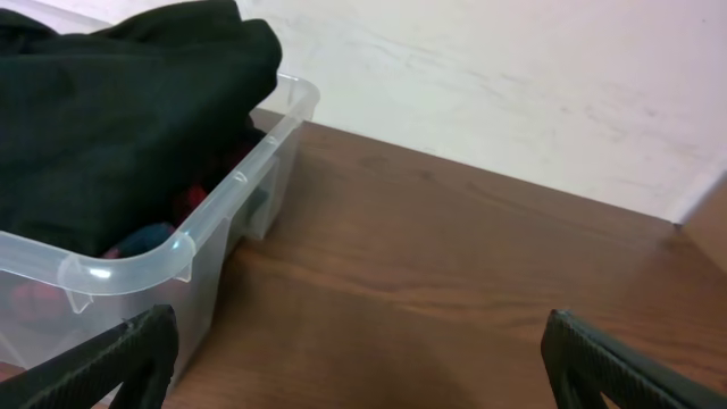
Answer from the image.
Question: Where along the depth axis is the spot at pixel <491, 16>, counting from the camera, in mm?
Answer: 505

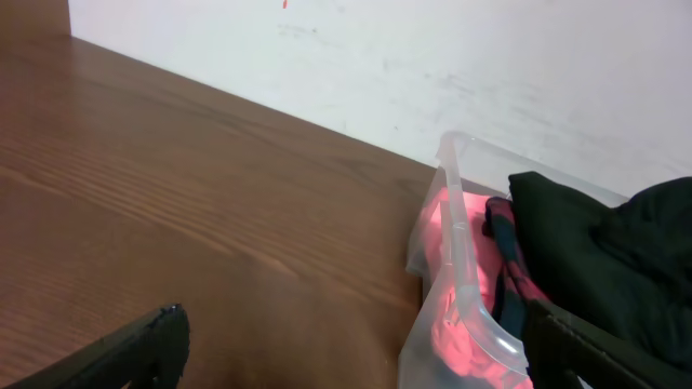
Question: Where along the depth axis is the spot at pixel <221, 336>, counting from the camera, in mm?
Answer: 255

